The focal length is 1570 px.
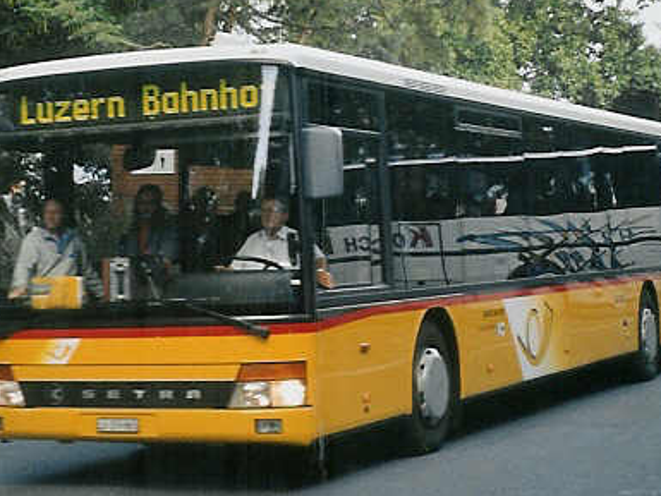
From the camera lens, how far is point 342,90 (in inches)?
381

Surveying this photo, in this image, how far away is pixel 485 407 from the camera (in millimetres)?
13682

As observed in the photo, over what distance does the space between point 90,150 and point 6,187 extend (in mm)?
677

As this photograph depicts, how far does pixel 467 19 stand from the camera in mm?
21879

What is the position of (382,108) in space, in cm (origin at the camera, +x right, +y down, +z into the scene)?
(34, -91, 1025)

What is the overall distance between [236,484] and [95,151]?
86.1 inches

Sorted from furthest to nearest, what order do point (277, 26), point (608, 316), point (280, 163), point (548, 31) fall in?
point (277, 26), point (548, 31), point (608, 316), point (280, 163)

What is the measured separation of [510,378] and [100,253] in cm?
416

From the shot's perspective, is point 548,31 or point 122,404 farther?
point 548,31

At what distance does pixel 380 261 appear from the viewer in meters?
9.99

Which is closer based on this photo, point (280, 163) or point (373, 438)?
point (280, 163)

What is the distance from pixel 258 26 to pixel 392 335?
1367 centimetres

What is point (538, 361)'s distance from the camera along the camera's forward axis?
41.6ft

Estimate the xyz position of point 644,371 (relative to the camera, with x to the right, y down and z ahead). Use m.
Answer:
(3.00, 1.17, 15.38)

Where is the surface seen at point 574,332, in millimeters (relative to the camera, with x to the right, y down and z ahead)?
(2046, 703, 13474)

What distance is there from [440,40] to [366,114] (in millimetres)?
12690

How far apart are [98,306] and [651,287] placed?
8036 mm

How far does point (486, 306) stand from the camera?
11.6 m

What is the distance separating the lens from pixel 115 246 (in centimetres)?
908

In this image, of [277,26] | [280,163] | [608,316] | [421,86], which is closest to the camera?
[280,163]

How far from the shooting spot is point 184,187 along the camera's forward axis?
29.5 feet

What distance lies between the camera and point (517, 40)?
19683 mm
